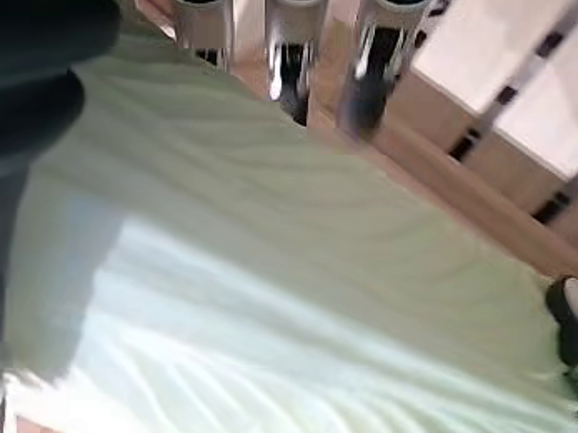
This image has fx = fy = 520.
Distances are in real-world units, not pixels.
The vector from point x=290, y=312 to point x=517, y=185 has a length of 37.8 cm.
The vector from point x=92, y=417 to point x=378, y=34 has a length of 12.1 cm.
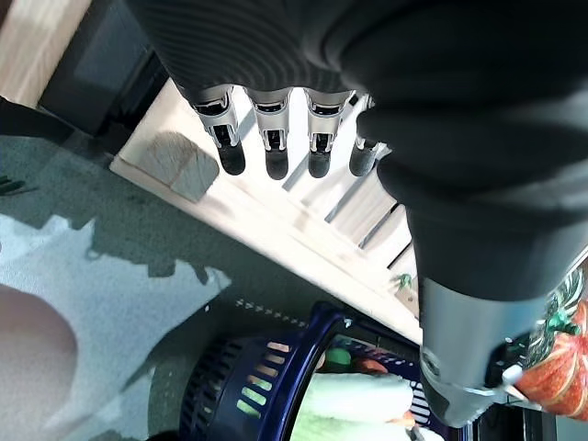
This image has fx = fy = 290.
The vector from point x=343, y=223 to point x=79, y=211 has a length of 48.0 cm.
The vector from point x=390, y=89 to point x=425, y=231 has a length of 3.7 cm.
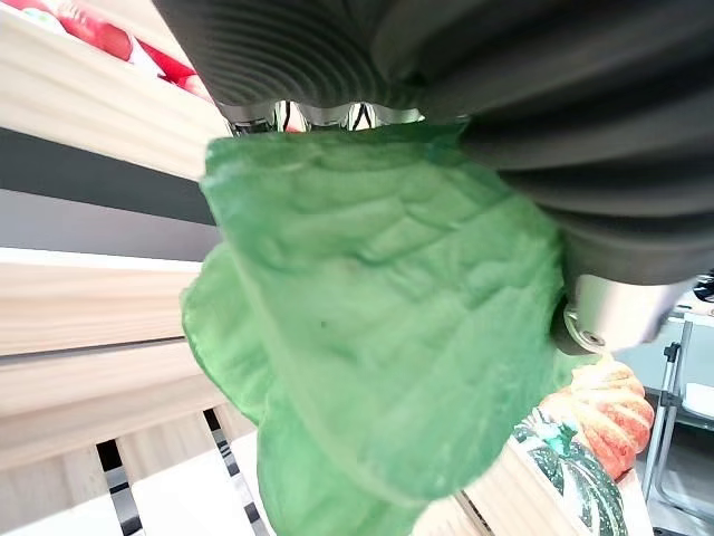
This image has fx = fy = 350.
The vector from point x=333, y=426 to point x=71, y=265 has a length of 17.1 cm.
The vector from point x=328, y=233 to point x=581, y=238 has a length of 5.7 cm.
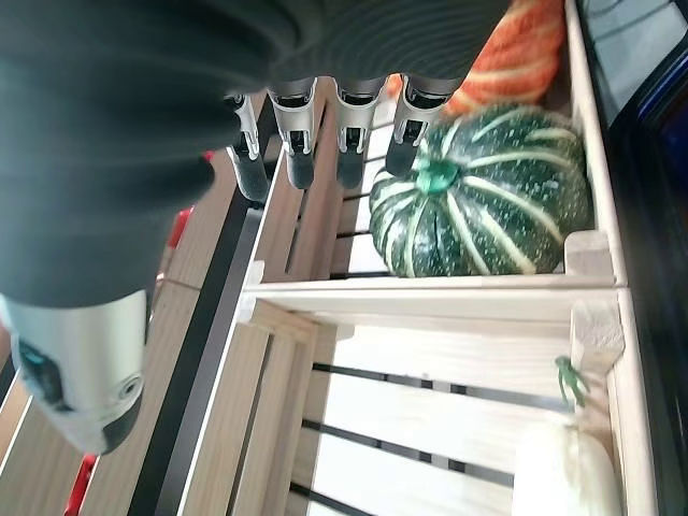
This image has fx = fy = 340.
The vector from point x=641, y=380 to point x=434, y=347 has a length of 18.4 cm.
The vector from point x=407, y=326 to point x=645, y=381 has a length of 20.3 cm.
